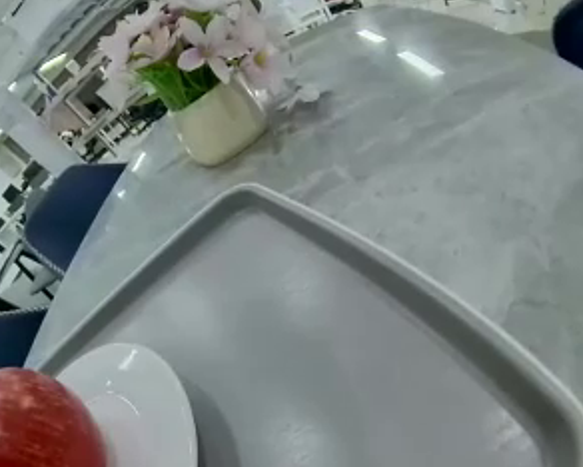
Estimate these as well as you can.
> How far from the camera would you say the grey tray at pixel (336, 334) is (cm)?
14.1
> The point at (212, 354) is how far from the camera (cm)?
15.7
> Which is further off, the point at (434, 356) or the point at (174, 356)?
point at (174, 356)
